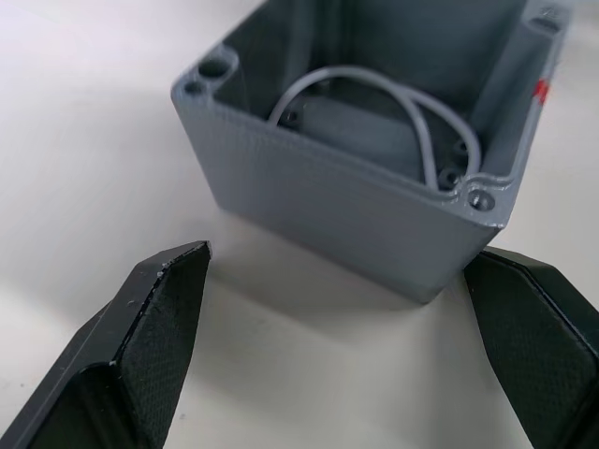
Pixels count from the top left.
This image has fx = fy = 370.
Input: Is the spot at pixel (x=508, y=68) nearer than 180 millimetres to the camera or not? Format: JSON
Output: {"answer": true}
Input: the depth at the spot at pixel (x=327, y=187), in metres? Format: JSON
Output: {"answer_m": 0.075}
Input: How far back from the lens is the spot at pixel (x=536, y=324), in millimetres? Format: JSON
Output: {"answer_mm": 69}
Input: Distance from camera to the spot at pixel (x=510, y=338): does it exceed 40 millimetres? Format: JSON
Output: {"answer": true}
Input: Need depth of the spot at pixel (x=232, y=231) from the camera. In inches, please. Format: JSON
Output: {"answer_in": 4.4}
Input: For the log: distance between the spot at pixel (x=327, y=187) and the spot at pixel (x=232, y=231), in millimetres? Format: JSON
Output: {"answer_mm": 46}
